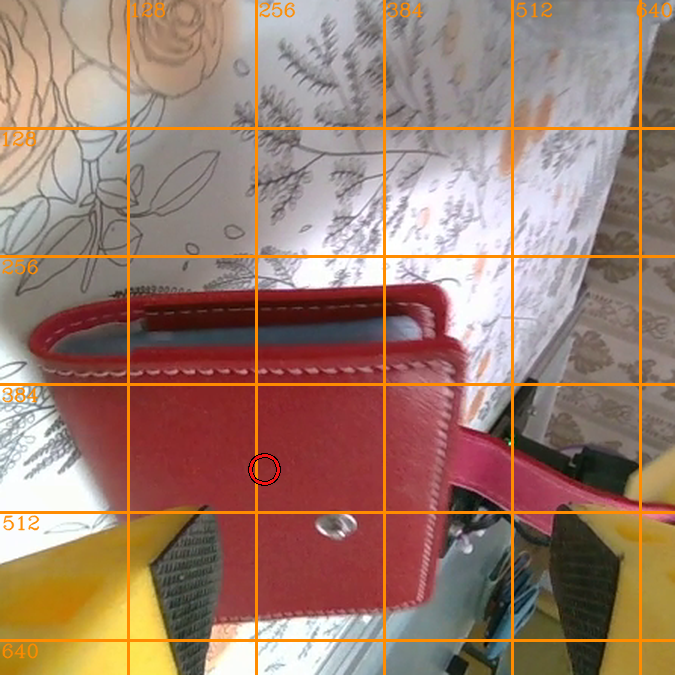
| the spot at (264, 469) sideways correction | 1.0 in left. |
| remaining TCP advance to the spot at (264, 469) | 1.0 in. |
